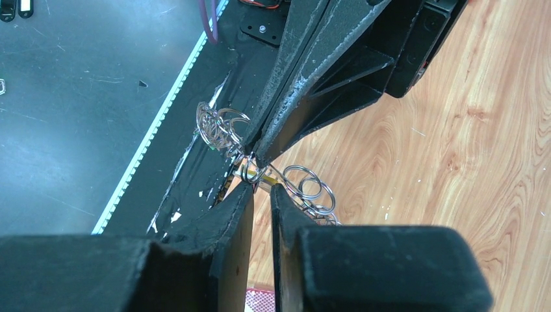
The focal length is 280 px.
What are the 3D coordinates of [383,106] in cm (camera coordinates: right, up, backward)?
(16.3, 7.1, -41.0)

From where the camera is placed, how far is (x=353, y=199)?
1.257ft

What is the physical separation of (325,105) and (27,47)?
498 mm

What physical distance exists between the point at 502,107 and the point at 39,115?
0.679 metres

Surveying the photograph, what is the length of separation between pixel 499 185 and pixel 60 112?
0.635 m

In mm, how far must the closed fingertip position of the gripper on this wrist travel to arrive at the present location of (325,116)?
50

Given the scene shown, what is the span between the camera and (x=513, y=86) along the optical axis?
42.0 centimetres

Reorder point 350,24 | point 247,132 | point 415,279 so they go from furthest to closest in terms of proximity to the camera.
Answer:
point 247,132 → point 350,24 → point 415,279

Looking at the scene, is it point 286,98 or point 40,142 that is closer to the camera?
point 286,98

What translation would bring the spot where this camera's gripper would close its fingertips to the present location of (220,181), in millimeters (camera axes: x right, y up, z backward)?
(-66, -19, -236)

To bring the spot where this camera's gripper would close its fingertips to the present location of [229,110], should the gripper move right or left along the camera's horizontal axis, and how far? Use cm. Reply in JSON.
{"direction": "left", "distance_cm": 5.4}

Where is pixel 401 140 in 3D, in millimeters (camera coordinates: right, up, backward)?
(185, 20, -400)

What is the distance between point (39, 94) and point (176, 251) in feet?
1.623

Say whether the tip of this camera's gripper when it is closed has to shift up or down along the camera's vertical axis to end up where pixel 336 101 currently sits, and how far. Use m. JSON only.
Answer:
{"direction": "up", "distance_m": 0.046}

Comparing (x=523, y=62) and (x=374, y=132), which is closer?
(x=374, y=132)

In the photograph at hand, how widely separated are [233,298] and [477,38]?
0.534 metres

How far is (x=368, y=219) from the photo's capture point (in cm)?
37.8

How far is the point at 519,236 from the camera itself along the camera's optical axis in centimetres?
37.7

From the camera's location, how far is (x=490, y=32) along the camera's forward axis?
437 millimetres

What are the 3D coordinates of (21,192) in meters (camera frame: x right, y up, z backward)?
(-0.341, -0.051, -0.375)

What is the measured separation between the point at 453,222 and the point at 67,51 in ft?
2.003

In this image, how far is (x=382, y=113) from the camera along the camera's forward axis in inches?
16.05

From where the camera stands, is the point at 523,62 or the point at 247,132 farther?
the point at 523,62

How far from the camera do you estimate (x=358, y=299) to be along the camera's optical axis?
0.029m

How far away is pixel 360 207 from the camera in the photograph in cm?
38.1

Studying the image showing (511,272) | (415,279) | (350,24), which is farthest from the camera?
(511,272)

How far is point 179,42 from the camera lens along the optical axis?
42.0 cm
